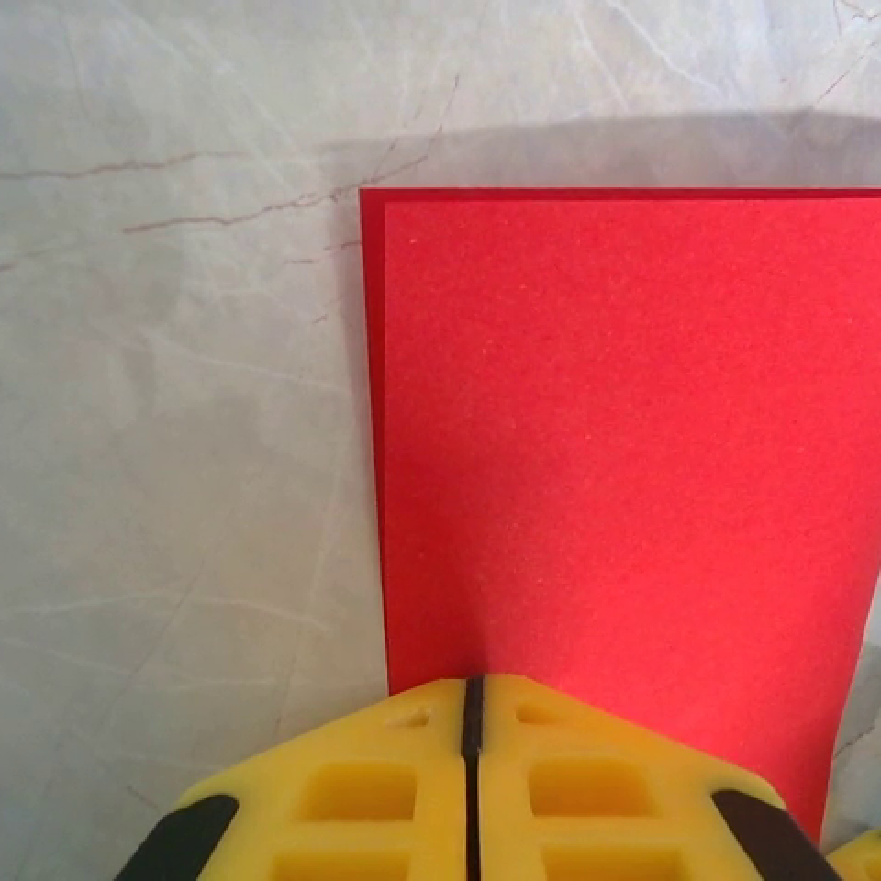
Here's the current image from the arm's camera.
the red paper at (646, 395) from gripper fingertips (inches) ... 1.8
